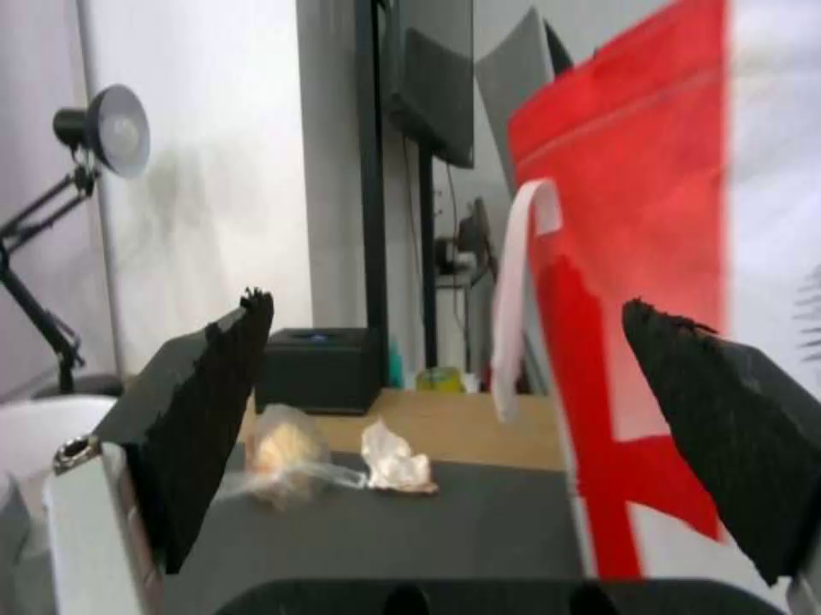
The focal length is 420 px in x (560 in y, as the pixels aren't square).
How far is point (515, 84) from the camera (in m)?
1.662
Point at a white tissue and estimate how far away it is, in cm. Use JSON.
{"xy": [400, 471], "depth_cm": 47.8}
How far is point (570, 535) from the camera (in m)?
0.401
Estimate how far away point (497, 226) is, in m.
2.873
